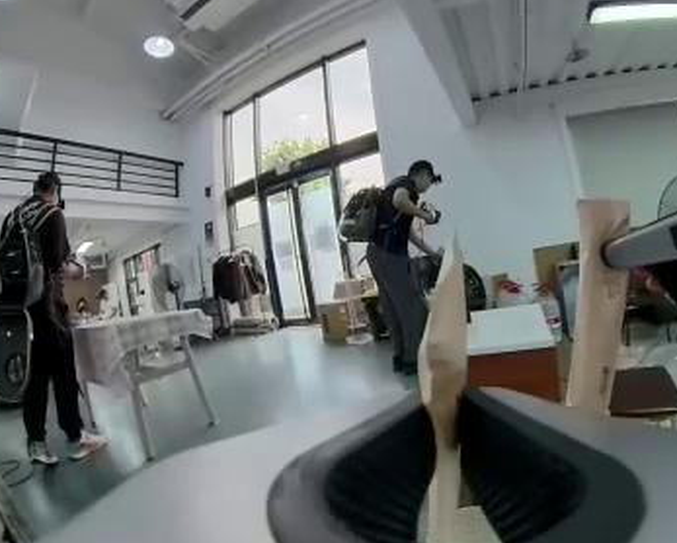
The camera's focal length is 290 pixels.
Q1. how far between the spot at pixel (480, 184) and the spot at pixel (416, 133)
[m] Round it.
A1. 1.05 m.

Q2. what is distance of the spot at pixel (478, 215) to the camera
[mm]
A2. 3026 mm.

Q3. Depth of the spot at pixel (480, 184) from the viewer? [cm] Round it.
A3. 297 cm.

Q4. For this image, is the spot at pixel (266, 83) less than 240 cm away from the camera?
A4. No.

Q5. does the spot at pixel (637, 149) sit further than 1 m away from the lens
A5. Yes.

